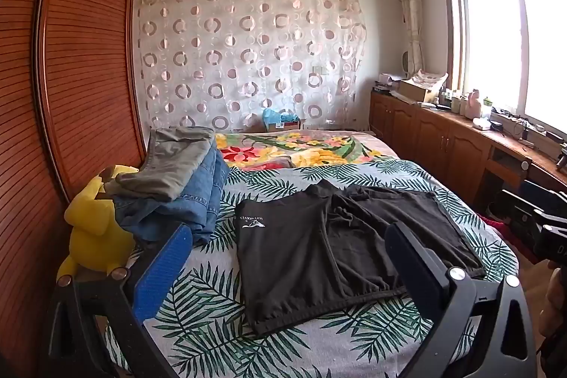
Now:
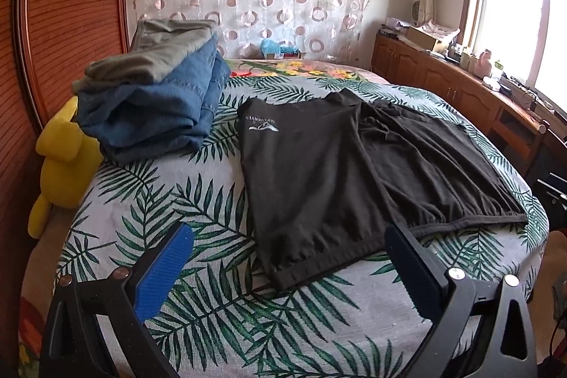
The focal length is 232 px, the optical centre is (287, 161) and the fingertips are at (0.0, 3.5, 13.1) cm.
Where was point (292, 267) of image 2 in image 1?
[266, 322]
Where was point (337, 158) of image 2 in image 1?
[307, 246]
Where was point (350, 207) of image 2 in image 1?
[310, 284]
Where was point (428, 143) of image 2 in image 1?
[387, 222]
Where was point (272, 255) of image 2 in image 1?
[254, 315]
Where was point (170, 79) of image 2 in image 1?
[183, 194]
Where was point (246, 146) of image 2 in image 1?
[240, 241]
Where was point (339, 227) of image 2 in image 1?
[300, 298]
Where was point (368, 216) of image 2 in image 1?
[321, 290]
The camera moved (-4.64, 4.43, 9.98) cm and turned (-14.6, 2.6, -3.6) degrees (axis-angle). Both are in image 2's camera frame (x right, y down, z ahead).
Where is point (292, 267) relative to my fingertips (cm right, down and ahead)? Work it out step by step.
In image 1: (266, 322)
Lens distortion: too large to triangulate
Depth ≈ 14.7 cm
Right of the camera ≈ 0.4 cm
Down from the camera ≈ 7.2 cm
From the fingertips = (right, down, depth) - fingertips = (0.4, 7.2, 14.7) - (0.0, 3.5, 13.1) = (0.4, 3.7, 1.6) cm
Between the fingers? no
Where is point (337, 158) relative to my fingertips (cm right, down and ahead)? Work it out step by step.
In image 1: (307, 246)
Lens distortion: small
Corrected for the turn = (307, 246) rotated by (14.6, -2.6, 3.6) degrees = (292, 184)
Shift in x = 292 - 337 = -45 px
Pixels from centre = 292 - 287 = 5 px
Depth = (focal length × move right - pixels from centre × move ahead) / shift = (232 × (-4.64) - 5 × 9.98) / (-45) = (-1076.48 - 49.9) / (-45) = -1126.38 / (-45) = 25.0 cm
Right of the camera = (x - centre x) × depth / focal length = (337 - 287) × 25.0 / 232 = 5.4 cm
Down from the camera = (y - centre y) × depth / focal length = (158 - 161) × 25.0 / 232 = -0.3 cm
From the fingertips = (right, down, depth) - fingertips = (5.4, -0.3, 25.0) - (0.0, 3.5, 13.1) = (5.4, -3.8, 11.9) cm
Between the fingers? no
